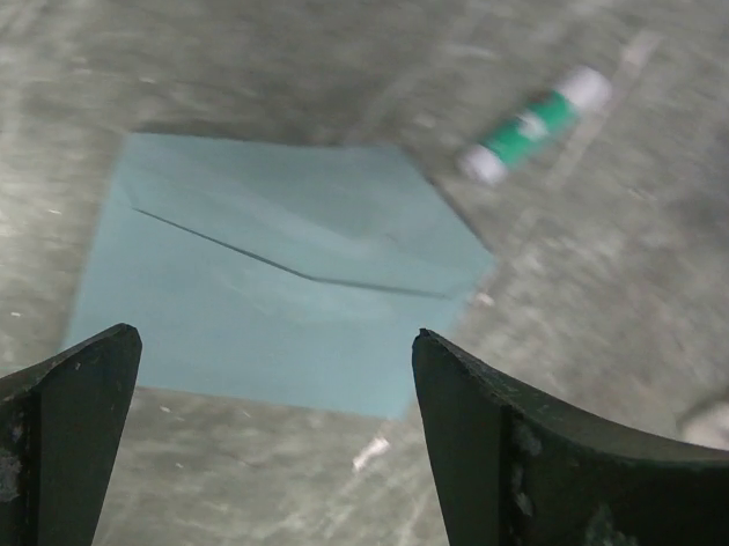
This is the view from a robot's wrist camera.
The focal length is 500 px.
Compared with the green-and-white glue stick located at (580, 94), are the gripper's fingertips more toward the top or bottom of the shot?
The gripper's fingertips are closer to the bottom edge than the green-and-white glue stick located at (580, 94).
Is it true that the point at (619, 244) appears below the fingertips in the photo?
No.
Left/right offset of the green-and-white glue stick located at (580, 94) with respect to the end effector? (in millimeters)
Approximately 154 mm to the right.
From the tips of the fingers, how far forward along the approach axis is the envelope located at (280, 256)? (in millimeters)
93 mm from the fingertips.
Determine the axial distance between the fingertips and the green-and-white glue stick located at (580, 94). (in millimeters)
Estimated 159 mm.
